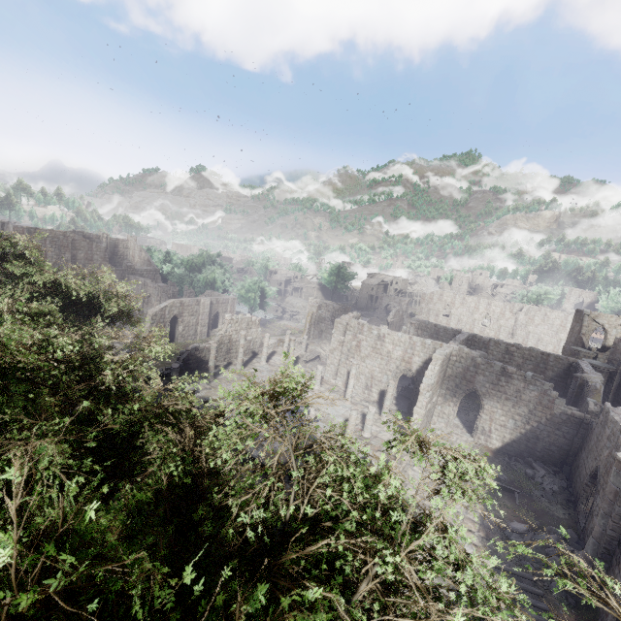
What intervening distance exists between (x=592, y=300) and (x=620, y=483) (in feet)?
290

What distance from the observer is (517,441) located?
2302 centimetres

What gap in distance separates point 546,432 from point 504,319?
48868 mm

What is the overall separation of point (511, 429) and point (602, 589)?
11350 mm

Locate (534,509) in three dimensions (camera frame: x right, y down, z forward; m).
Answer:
(12.93, 11.53, 17.95)

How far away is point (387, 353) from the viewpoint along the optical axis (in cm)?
2838

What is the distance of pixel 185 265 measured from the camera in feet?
208

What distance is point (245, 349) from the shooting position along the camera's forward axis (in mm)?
34406

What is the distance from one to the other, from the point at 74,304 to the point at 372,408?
19814 mm

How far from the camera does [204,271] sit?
5738 cm

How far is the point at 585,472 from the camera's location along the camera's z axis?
712 inches

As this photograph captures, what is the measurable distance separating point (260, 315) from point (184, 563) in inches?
2922

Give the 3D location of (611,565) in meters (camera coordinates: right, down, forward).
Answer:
(11.98, 10.13, 12.35)

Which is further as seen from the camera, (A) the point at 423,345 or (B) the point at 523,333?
(B) the point at 523,333

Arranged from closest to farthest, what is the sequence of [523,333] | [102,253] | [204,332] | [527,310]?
[204,332] → [102,253] → [523,333] → [527,310]

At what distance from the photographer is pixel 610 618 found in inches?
442

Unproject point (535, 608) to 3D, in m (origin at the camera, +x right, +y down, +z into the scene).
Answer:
(8.88, 11.80, 12.28)

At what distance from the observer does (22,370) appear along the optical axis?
7066 mm

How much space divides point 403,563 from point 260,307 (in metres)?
52.0

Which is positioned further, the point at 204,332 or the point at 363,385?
the point at 204,332

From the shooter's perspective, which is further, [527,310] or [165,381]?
[527,310]

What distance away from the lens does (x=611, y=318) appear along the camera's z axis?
121 ft

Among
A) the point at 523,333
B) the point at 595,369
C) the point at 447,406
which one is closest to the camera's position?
the point at 447,406
